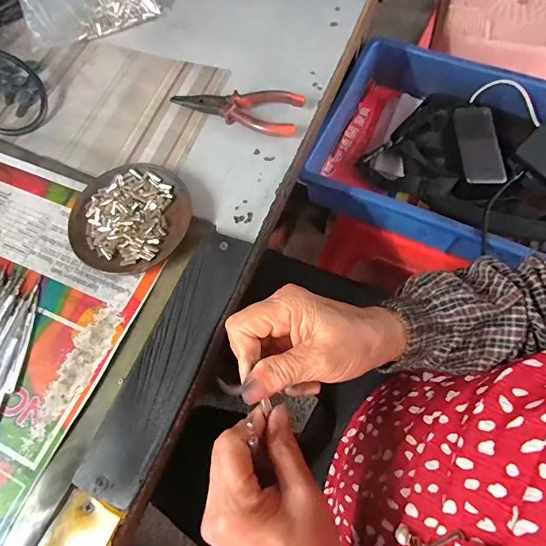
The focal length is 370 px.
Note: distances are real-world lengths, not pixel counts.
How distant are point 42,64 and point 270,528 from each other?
21.92 inches

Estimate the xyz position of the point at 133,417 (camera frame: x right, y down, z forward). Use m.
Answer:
(-0.110, 0.114, 0.288)

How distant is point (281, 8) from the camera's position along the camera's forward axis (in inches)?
19.49

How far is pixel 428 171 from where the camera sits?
1.779 ft

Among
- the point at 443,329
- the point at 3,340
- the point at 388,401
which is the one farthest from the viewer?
the point at 388,401

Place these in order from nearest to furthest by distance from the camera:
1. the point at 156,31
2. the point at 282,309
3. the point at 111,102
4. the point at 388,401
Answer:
the point at 282,309, the point at 388,401, the point at 111,102, the point at 156,31

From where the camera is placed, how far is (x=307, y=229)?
109.1 cm

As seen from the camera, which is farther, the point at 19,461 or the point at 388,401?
the point at 388,401

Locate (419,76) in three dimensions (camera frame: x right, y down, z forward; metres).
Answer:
(0.233, -0.312, 0.594)

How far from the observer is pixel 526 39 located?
69.1 centimetres

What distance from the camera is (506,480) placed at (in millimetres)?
210

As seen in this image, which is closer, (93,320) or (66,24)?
(93,320)

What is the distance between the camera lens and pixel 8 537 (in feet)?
0.849

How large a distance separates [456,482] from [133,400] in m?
0.236

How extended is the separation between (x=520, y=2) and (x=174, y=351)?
0.951 m

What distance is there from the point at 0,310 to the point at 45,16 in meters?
0.380

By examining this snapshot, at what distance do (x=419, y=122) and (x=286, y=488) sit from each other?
0.561 metres

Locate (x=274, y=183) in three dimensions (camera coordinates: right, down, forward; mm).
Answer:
(2, -91, 378)

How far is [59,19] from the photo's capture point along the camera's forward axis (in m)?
0.462

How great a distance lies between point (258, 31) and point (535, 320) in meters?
0.455

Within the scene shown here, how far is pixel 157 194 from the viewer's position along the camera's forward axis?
35.8 cm

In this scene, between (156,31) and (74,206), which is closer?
(74,206)

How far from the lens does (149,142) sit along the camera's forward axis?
0.403m
